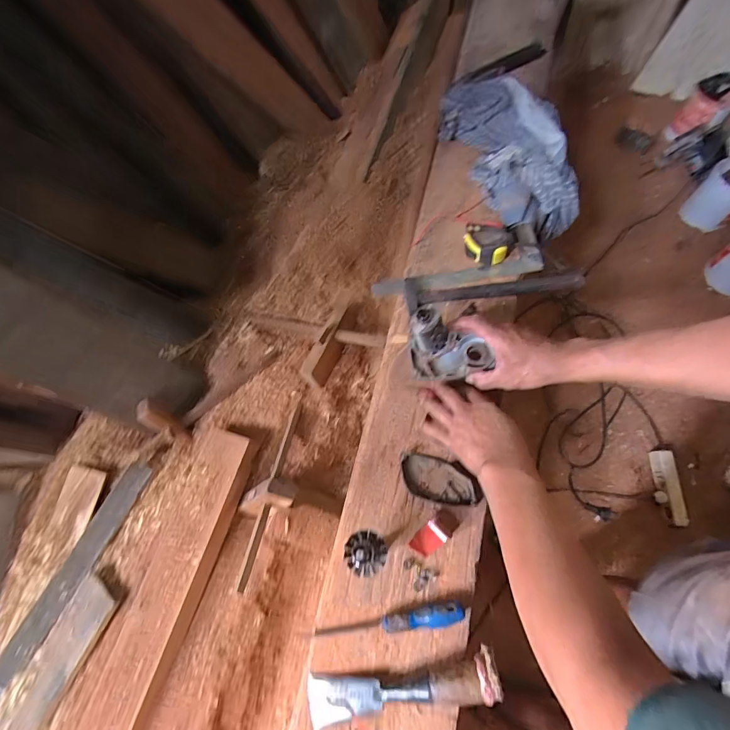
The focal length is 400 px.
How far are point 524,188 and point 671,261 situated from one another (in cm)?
119.2

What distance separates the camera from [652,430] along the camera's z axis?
1253mm

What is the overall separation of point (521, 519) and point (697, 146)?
1922 millimetres

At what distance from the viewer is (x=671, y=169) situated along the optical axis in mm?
1604

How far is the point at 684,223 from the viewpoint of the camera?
4.879 feet

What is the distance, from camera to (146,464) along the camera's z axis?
31.51 inches

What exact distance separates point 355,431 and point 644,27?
204.9 cm

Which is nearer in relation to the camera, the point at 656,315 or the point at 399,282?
the point at 399,282

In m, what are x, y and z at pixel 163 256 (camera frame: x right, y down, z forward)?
(-0.555, -0.300, 1.103)

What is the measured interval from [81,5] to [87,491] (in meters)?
1.027

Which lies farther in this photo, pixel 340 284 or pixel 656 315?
pixel 656 315

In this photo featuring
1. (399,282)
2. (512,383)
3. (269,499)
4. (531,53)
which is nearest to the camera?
(512,383)

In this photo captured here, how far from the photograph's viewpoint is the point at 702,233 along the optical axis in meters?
1.494

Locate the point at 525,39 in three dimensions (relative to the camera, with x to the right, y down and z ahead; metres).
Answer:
(0.457, -0.926, 1.140)

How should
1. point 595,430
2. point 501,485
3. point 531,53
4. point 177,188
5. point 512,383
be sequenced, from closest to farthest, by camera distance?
point 501,485 < point 512,383 < point 531,53 < point 177,188 < point 595,430

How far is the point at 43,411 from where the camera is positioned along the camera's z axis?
0.835 m

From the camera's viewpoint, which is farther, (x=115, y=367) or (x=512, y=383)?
(x=115, y=367)

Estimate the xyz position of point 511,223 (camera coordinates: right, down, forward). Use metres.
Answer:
(0.270, -0.260, 0.739)

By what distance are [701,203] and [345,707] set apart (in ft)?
6.146

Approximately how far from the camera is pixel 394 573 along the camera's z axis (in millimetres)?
557

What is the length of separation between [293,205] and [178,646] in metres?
0.979

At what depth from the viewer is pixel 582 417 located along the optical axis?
1.271 meters

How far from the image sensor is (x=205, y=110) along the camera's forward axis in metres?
1.052
